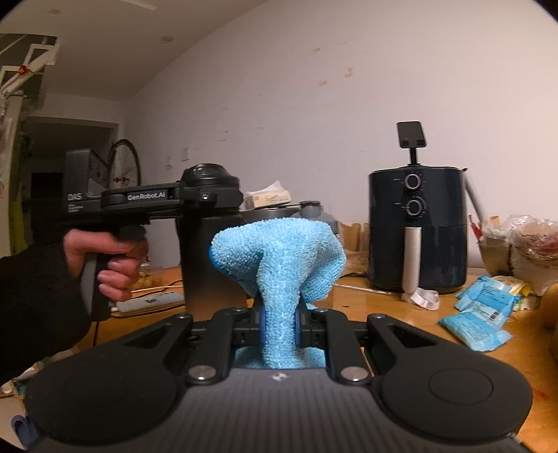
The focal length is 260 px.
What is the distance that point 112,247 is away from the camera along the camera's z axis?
8.65 inches

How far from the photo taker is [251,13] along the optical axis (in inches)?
48.74

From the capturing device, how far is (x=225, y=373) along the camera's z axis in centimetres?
5.6

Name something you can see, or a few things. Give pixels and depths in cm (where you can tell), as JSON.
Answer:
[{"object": "light blue cloth", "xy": [279, 258], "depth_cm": 10.8}, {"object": "wooden table", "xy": [383, 307]}, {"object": "dark air fryer", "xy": [416, 229], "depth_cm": 45.8}]

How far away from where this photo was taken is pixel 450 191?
0.469m

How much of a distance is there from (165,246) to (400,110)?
5.834 ft

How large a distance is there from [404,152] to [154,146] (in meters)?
1.908

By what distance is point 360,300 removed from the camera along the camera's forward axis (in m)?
0.523

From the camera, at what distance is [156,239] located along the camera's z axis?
6.303 feet

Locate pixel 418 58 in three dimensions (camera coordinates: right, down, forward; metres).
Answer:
(0.584, -0.730, 0.771)

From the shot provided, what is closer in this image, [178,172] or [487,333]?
[487,333]

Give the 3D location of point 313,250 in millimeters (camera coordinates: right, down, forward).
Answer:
(16, 7, 115)

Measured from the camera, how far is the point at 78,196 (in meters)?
0.194

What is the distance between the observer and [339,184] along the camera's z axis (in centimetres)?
105.6

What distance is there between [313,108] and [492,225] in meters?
0.905

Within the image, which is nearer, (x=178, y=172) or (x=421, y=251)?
(x=421, y=251)

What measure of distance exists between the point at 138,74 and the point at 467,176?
2.656m

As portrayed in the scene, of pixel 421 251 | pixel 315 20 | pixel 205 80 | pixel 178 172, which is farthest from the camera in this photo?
pixel 178 172
